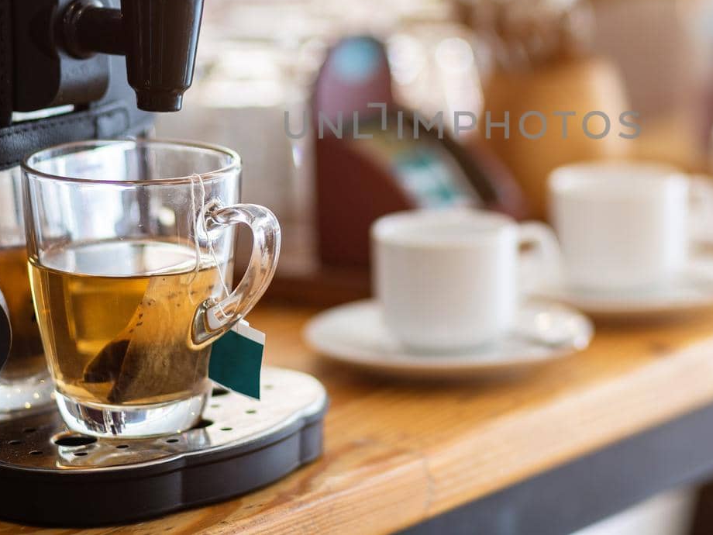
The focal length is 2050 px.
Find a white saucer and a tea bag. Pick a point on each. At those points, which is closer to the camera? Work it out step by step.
White saucer: at (397, 359), depth ≈ 93.9 cm
Tea bag: at (162, 326), depth ≈ 77.4 cm
Depths: 77.4 < 93.9
Closer: tea bag
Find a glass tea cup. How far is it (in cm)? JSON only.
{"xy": [139, 276], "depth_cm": 76.6}
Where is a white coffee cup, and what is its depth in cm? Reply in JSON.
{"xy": [451, 274], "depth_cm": 94.5}
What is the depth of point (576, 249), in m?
1.078
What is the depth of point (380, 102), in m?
1.142
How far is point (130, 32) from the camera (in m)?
0.765
